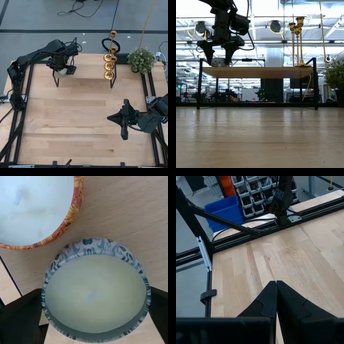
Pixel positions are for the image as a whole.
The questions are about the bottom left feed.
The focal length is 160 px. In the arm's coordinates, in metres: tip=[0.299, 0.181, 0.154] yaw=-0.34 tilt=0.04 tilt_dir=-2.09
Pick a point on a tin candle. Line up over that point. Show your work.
Tin candle: at (95, 293)
Going straight down, the gripper lands at: (92, 292)
Offset right in the picture ≈ 0.001 m
Offset up in the picture ≈ 0.007 m
Picture right, in the arm's axes = (cos(yaw), sin(yaw)) = (cos(-0.34), sin(-0.34)) = (0.943, -0.333)
Picture up, in the arm's axes = (-sin(yaw), cos(yaw)) = (0.333, 0.943)
Move = offset right × picture right + offset up × picture up = 0.001 × (0.943, -0.333) + 0.007 × (0.333, 0.943) = (0.003, 0.006) m
Goal = tip + move = (0.299, 0.181) + (0.003, 0.006) = (0.302, 0.187) m
Distance to move = √(0.003² + 0.006²) = 0.007 m
Lined up before moving (within 0.02 m)? 0.007 < 0.02, so yes
